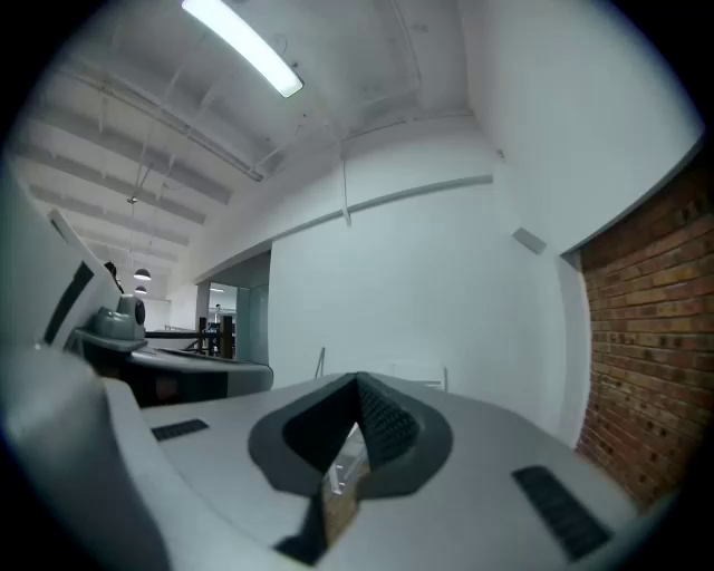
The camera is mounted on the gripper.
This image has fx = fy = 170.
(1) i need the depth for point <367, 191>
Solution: 1.333 metres
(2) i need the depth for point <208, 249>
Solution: 2.753 metres
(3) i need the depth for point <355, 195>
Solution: 1.379 metres
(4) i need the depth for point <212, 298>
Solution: 4.021 metres
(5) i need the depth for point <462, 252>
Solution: 1.016 metres
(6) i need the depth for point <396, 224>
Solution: 1.238 metres
